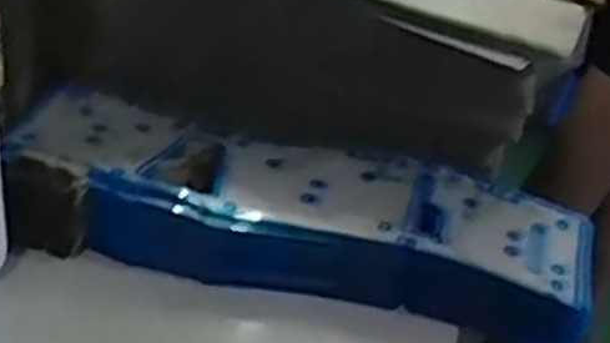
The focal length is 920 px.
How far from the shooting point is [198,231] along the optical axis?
676 mm

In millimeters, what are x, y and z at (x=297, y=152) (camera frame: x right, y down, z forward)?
(-6, -15, 747)

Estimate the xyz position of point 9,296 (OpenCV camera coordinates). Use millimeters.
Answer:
(-213, 90, 662)

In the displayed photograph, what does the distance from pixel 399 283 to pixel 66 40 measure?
1.179 feet

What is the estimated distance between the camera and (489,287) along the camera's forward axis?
66.9cm

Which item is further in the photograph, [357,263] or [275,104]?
[275,104]

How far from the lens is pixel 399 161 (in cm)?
74.4

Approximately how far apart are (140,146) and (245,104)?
130 millimetres

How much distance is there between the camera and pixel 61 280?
67.5cm

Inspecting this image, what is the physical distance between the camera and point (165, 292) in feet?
2.238

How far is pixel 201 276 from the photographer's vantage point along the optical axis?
690 millimetres

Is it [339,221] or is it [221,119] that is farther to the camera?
[221,119]

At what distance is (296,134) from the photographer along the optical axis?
0.825 m

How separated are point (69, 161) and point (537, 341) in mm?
376

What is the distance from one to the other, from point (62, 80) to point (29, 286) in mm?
213

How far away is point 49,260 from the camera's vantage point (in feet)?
2.239

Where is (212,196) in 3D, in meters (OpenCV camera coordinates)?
(-0.069, 0.019, 0.693)

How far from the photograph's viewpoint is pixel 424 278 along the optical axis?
676 mm

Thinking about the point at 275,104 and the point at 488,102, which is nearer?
the point at 488,102

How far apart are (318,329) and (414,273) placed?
0.081m

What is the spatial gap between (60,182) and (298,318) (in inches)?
7.94
